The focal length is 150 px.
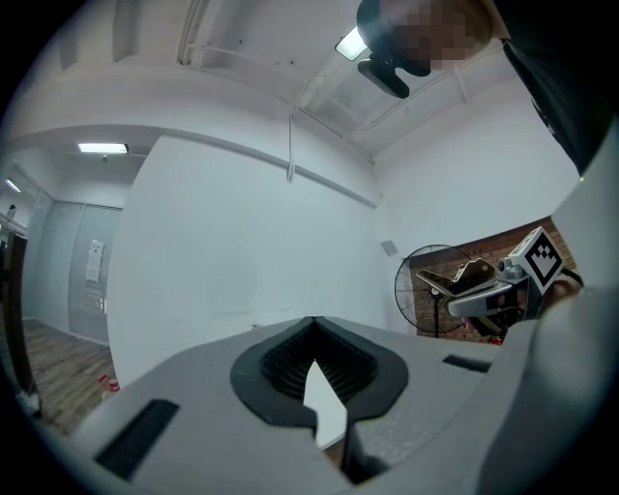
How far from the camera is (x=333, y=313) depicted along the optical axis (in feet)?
3.389

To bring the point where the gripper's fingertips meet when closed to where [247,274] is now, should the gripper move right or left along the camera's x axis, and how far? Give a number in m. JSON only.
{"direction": "left", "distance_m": 0.365}

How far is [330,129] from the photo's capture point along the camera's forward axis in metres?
1.636

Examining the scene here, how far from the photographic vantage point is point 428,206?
53.65 inches

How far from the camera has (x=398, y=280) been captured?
4.793 feet

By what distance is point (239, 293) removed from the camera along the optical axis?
0.732m

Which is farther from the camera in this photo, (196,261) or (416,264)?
(416,264)

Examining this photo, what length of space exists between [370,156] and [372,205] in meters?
1.013

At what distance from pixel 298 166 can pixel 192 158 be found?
0.807 meters

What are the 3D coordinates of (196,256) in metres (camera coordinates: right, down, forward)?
(-0.595, 0.052, 0.654)

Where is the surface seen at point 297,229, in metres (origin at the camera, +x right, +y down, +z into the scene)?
(-0.093, -0.126, 1.054)

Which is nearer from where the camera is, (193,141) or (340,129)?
(193,141)

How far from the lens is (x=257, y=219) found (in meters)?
0.902

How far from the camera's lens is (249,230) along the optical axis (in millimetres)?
852

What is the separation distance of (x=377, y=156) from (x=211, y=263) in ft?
8.477

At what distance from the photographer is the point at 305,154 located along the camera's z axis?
1246 millimetres

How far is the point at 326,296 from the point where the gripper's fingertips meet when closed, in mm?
990

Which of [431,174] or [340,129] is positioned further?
[340,129]

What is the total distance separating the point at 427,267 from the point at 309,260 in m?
1.397

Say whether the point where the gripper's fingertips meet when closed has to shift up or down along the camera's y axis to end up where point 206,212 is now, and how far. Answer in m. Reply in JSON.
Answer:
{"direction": "up", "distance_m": 0.254}

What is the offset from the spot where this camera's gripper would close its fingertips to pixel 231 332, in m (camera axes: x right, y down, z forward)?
(-0.419, 0.395, 0.539)

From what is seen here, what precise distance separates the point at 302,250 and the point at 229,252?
479 millimetres

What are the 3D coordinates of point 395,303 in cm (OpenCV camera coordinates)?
(101.5, 67.4, 154.0)

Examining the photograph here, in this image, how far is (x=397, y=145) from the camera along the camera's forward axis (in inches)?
68.02

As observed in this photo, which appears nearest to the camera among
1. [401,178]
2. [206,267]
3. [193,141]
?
[206,267]

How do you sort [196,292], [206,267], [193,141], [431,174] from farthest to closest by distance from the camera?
[431,174]
[193,141]
[206,267]
[196,292]

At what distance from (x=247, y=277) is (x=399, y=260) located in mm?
1627
